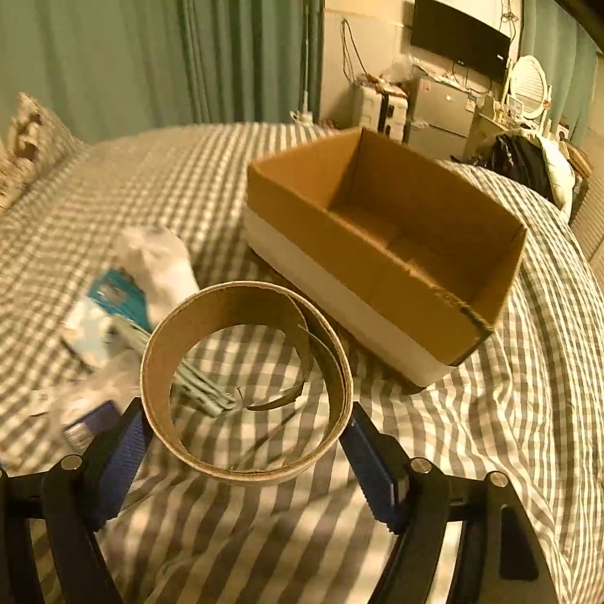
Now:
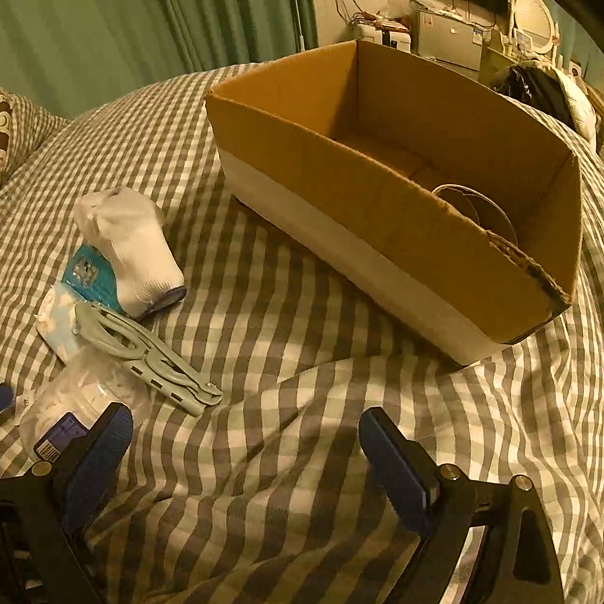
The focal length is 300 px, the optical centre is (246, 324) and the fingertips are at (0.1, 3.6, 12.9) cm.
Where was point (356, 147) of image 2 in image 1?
[349, 220]
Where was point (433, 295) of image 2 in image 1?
[397, 331]
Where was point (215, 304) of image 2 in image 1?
[231, 334]
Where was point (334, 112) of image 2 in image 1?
[336, 187]
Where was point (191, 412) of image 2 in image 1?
[209, 414]
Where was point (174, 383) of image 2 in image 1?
[200, 389]
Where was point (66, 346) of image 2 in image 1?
[93, 353]
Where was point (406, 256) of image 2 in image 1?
[379, 303]
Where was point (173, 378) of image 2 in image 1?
[199, 385]
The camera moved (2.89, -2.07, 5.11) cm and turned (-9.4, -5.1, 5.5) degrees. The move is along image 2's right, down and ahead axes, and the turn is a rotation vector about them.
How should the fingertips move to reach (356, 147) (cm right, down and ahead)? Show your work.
Match in image 1: (349, 220)
Lens distortion: too large to triangulate
Depth ≈ 23.7 cm
Right of the camera ≈ 10.5 cm
Down from the camera ≈ -17.0 cm
Offset = (right, down, depth) − fingertips = (10.5, -17.0, 23.7) − (0.1, 3.6, 12.9) = (10.4, -20.6, 10.8) cm
Between the fingers? no
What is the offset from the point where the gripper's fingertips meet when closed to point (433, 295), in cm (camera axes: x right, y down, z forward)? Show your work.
Match in image 1: (397, 331)
Lens distortion: too large to triangulate
Depth ≈ 12.0 cm
Right of the camera ≈ 8.7 cm
Down from the camera ≈ -1.3 cm
Offset = (right, down, depth) − fingertips = (8.7, -1.3, 12.0) − (0.1, 3.6, 12.9) = (8.6, -4.9, -0.9) cm
Between the fingers? no
